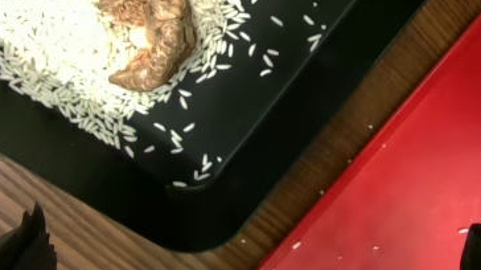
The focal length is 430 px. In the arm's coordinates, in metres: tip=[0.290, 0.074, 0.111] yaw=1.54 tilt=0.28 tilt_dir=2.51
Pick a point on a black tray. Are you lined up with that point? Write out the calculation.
Black tray: pixel (259, 115)
Spot straight below the gripper: (216, 109)
Error right in the picture: about 0.022 m
Error up in the picture: about -0.004 m
Picture right, in the arm's axes = (cos(yaw), sin(yaw)) = (cos(1.54), sin(1.54)) = (0.031, 1.000)
Picture up, in the arm's axes = (-sin(yaw), cos(yaw)) = (-1.000, 0.031)
Move = error right * picture right + error up * picture up = 0.022 * (0.031, 1.000) + (-0.004) * (-1.000, 0.031) = (0.005, 0.022) m
Goal = tip + move = (0.290, 0.074) + (0.005, 0.022) = (0.295, 0.096) m
Length of the move = sqrt(0.005^2 + 0.022^2) = 0.023 m
Lined up (within 0.02 m)? 0.023 >= 0.02, so no
